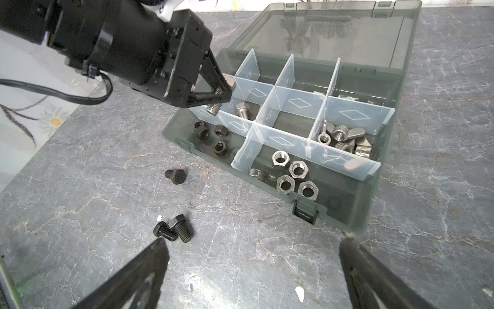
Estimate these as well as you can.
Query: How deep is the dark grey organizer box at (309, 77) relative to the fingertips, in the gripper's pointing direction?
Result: approx. 0.249 m
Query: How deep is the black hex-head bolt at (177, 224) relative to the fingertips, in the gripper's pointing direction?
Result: approx. 0.111 m
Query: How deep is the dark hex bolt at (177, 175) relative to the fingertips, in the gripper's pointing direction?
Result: approx. 0.171 m
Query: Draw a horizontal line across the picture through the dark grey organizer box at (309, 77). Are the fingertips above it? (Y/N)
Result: N
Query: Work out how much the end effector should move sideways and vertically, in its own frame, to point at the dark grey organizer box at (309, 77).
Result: right 0.095 m; up 0.058 m
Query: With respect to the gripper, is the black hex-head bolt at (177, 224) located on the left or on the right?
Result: left
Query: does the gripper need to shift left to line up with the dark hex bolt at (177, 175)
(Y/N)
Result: Y
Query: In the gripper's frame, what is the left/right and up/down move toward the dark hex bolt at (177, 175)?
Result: left 0.120 m; down 0.072 m
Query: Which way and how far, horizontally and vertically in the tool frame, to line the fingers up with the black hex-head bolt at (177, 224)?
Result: left 0.104 m; down 0.108 m
